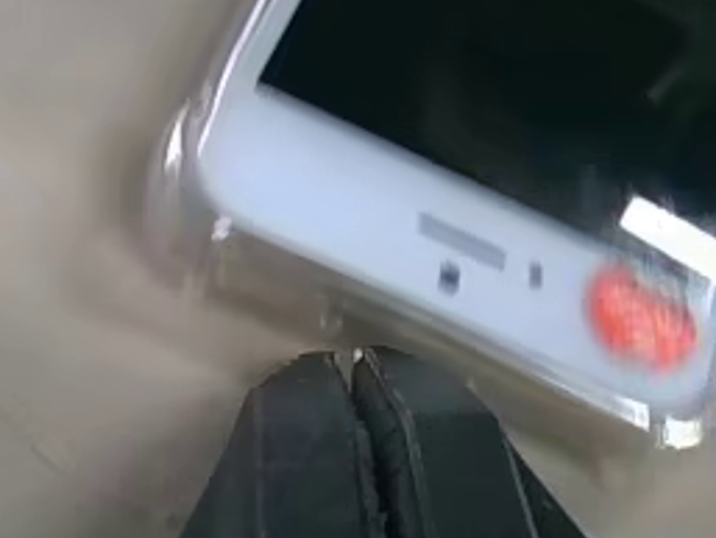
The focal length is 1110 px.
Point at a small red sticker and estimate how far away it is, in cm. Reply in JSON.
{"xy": [647, 327], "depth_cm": 10.6}
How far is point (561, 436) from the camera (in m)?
0.107
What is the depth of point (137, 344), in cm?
10.4
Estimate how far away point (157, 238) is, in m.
0.106
